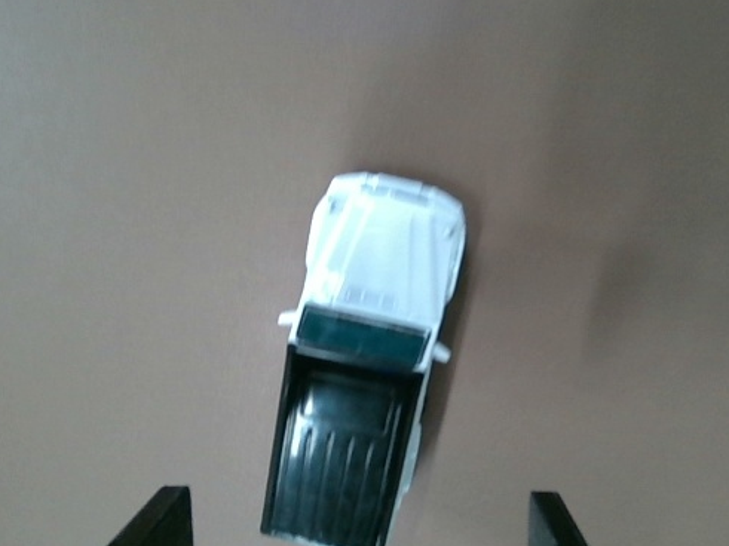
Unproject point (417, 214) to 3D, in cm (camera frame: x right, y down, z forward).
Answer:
(1.7, -1.9, 18.6)

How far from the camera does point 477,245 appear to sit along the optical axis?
0.213m

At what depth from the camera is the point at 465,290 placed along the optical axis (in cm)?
21.7

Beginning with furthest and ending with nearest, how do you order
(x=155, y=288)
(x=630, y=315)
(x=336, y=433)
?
(x=155, y=288)
(x=630, y=315)
(x=336, y=433)

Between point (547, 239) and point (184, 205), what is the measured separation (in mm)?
139

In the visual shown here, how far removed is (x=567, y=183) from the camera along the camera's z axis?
202 millimetres

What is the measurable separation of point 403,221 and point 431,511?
130 mm

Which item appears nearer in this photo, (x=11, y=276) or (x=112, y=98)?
(x=112, y=98)

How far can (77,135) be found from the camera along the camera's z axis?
0.755 feet

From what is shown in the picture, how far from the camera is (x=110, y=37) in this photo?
0.220m

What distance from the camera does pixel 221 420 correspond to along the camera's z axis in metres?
0.247

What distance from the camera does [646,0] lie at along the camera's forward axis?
0.185 meters

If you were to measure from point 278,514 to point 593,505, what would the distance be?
0.128 meters

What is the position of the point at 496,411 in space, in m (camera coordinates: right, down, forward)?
(0.053, 0.056, 0.225)

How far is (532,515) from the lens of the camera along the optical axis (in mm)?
138

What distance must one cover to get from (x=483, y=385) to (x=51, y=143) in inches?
7.64

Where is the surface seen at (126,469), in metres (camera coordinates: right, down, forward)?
(-0.106, 0.089, 0.261)

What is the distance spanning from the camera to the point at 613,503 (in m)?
0.224

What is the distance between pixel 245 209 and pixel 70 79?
8.2 cm

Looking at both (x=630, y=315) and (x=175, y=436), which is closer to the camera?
(x=630, y=315)

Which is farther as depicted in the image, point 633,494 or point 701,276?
point 633,494

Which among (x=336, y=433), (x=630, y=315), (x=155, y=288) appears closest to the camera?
(x=336, y=433)

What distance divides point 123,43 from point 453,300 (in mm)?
155
